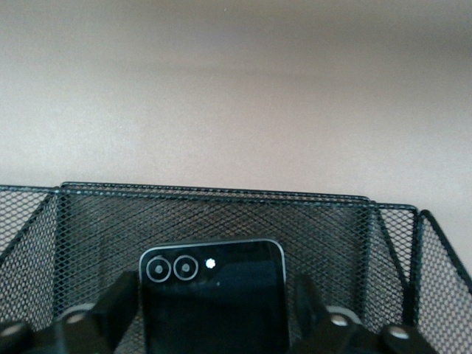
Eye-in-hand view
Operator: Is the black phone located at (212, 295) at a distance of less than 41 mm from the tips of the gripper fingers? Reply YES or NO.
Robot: YES
